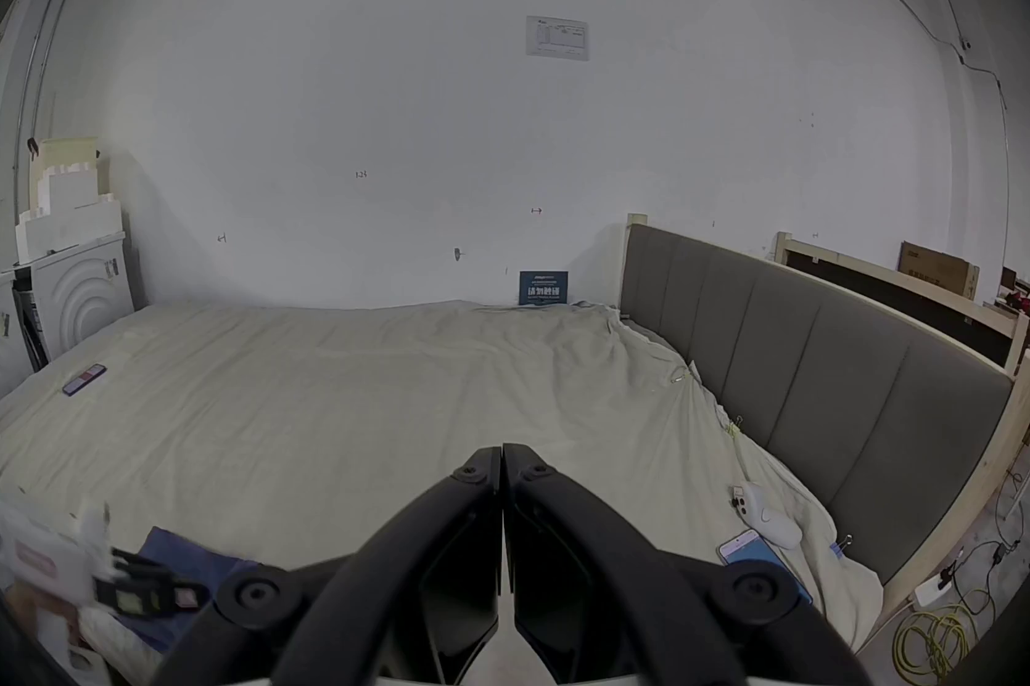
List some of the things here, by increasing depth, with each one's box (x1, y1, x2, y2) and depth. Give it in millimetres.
- blue smartphone: [718, 529, 813, 604], 312 mm
- white handheld device: [731, 483, 802, 550], 345 mm
- dark blue box: [519, 271, 568, 306], 1285 mm

